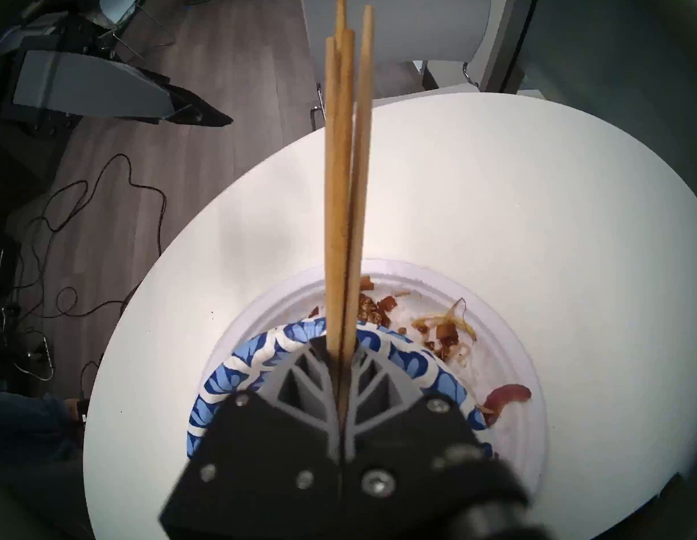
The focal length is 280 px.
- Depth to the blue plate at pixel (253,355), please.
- around 0.149 m
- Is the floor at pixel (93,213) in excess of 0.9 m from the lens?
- yep
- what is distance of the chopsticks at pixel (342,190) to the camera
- around 0.093 m
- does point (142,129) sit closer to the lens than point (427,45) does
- nope
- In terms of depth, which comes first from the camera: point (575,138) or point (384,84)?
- point (575,138)
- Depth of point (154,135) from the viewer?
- around 1.375 m
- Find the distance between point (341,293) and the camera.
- around 0.105 m
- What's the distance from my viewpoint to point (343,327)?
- around 0.111 m
